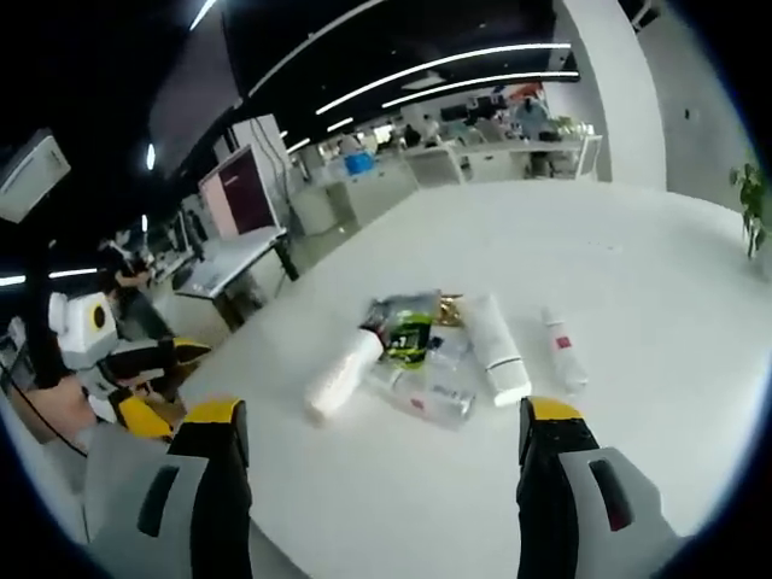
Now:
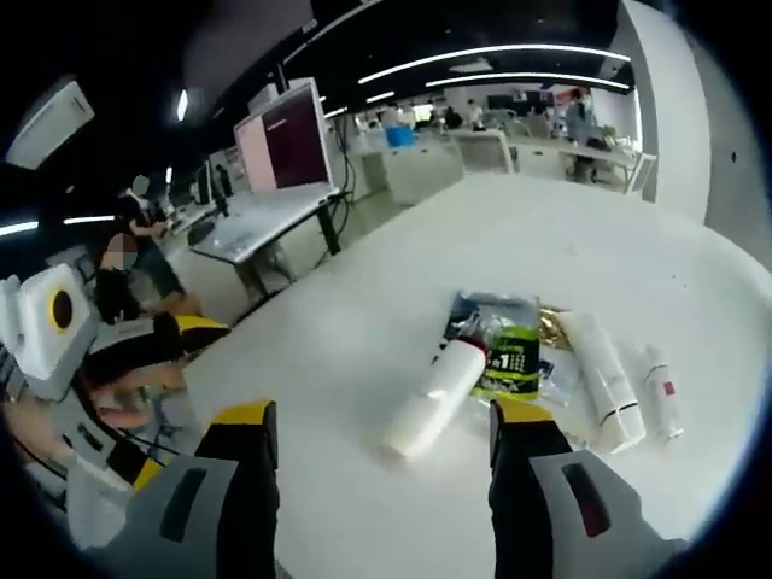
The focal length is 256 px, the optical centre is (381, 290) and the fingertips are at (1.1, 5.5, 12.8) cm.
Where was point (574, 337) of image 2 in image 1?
[465, 315]
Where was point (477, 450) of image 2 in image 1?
[380, 407]
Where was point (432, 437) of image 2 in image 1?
[343, 400]
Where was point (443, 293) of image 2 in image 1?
[364, 301]
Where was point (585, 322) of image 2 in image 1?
[479, 302]
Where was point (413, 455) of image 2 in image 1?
[330, 413]
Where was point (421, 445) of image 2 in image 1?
[336, 406]
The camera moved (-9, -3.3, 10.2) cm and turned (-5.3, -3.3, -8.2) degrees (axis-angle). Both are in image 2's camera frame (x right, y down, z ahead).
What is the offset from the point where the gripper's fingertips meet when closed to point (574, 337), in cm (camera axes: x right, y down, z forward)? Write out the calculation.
Same point in image 1: (465, 315)
Lens distortion: too large to triangulate
Estimated depth ≈ 22.6 cm
Right of the camera ≈ 21.9 cm
Down from the camera ≈ 5.3 cm
From the fingertips = (right, down, depth) − fingertips = (21.9, 5.3, 22.6) − (1.1, 5.5, 12.8) = (20.8, -0.2, 9.8) cm
Between the fingers? no
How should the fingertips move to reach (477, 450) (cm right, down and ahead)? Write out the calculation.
Same point in image 1: (380, 407)
Lens distortion: too large to triangulate
Estimated depth ≈ 17.8 cm
Right of the camera ≈ 8.2 cm
Down from the camera ≈ 13.8 cm
From the fingertips = (right, down, depth) − fingertips = (8.2, 13.8, 17.8) − (1.1, 5.5, 12.8) = (7.1, 8.3, 5.0) cm
Between the fingers? no
